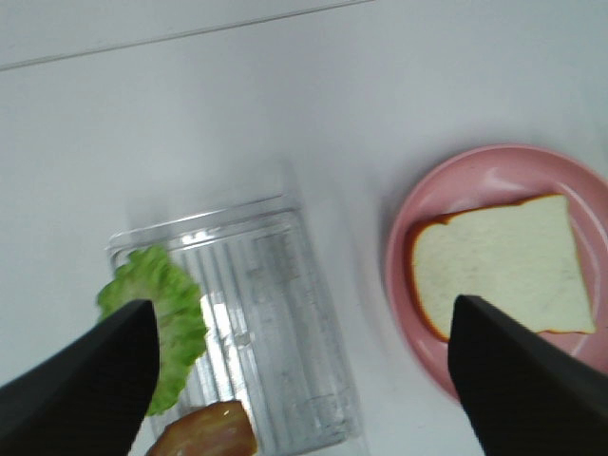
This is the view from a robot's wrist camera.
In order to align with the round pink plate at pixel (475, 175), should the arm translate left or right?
right
